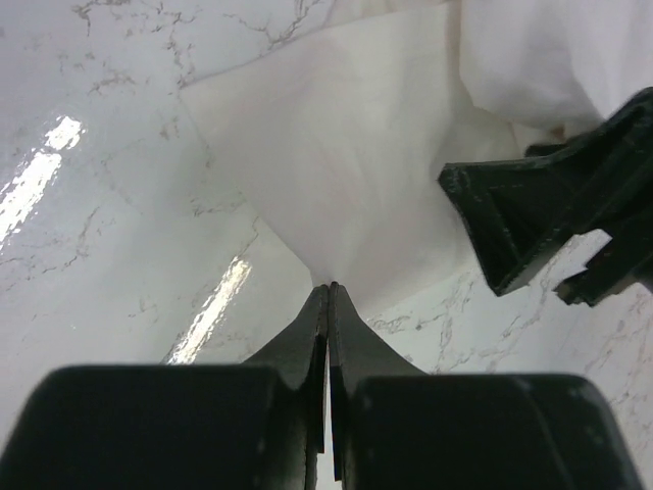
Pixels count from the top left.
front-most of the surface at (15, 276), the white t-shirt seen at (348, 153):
surface at (15, 276)
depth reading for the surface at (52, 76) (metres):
0.162
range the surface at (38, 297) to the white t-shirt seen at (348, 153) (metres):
0.165
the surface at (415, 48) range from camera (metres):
0.231
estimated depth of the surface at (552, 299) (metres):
0.350
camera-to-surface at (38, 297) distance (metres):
0.173
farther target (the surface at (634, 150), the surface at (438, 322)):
surface at (438, 322)
